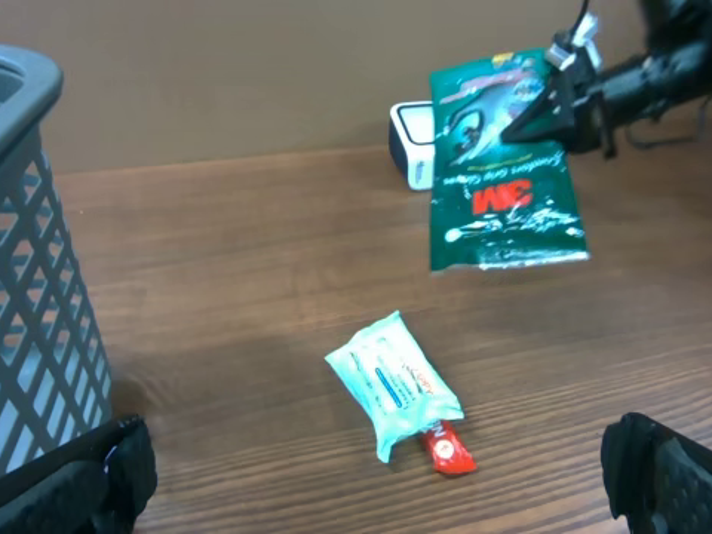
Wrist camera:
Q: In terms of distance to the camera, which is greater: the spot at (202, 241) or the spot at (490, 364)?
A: The spot at (202, 241), I'd say.
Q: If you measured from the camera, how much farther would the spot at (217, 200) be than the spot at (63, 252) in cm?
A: By about 35.9 centimeters.
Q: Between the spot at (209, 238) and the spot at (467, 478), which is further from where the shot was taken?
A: The spot at (209, 238), it's more distant.
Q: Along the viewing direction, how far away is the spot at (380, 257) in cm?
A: Roughly 58.8 centimeters from the viewpoint.
